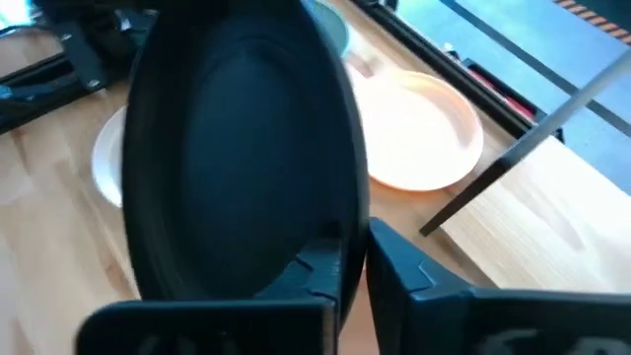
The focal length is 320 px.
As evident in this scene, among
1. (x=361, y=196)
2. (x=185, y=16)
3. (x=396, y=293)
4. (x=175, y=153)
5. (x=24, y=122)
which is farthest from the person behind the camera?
(x=24, y=122)

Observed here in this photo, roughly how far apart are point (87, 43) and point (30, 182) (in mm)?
199

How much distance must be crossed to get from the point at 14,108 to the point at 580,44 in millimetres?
2457

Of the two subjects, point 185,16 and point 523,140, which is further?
point 523,140

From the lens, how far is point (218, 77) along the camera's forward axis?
161mm

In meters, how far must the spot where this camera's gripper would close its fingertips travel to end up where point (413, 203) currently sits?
0.308

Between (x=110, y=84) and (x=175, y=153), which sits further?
(x=110, y=84)

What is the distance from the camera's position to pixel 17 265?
1.151ft

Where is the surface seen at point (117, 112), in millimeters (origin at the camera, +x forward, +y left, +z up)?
(423, 272, 87)

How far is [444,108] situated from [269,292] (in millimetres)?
455

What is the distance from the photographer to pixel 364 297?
349mm

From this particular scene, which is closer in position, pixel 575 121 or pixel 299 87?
pixel 299 87

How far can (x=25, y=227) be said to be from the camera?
1.213ft

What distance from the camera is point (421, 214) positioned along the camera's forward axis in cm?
39.2

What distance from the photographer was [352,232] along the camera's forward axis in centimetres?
9.4

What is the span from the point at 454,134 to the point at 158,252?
0.395m

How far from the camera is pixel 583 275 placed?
1.044ft

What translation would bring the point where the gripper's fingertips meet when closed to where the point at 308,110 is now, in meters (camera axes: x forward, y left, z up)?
(0.016, 0.016, 0.045)

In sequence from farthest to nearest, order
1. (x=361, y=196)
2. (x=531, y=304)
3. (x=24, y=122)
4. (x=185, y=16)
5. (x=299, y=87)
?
(x=24, y=122) > (x=185, y=16) > (x=299, y=87) > (x=361, y=196) > (x=531, y=304)

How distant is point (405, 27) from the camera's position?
1.703 feet

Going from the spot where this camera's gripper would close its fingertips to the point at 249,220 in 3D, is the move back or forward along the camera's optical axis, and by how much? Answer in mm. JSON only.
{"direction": "forward", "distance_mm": 39}

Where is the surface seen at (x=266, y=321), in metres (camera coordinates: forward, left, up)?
(0.035, 0.006, -0.016)

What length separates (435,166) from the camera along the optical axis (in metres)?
0.419

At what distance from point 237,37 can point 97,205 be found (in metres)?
0.346

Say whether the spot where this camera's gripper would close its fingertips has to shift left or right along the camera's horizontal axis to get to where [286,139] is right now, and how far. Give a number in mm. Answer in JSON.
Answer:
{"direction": "left", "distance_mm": 25}

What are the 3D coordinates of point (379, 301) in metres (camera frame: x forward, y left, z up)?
(0.079, -0.014, -0.031)

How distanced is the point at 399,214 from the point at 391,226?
19mm
